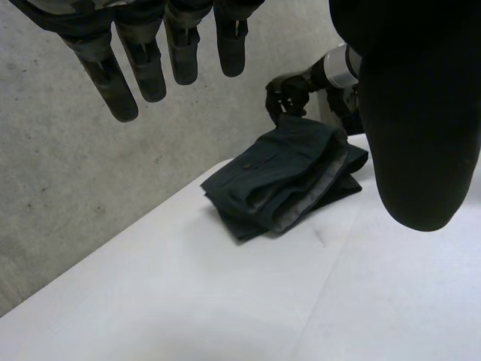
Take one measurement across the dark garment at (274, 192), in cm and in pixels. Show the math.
Physical size ≈ 23.2 cm
Endpoints: (231, 230), (342, 134)
Size in pixels = √((342 − 231)² + (230 − 134)²) = 147 px
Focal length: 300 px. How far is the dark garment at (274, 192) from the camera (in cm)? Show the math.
Depth = focal length × physical size / size in pixels = 300 × 23.2 / 147 = 47.3 cm
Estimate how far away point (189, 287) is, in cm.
38.8
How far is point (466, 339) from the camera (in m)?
0.210
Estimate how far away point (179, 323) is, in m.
0.331
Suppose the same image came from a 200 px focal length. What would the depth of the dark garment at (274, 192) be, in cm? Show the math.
Depth = focal length × physical size / size in pixels = 200 × 23.2 / 147 = 31.6 cm
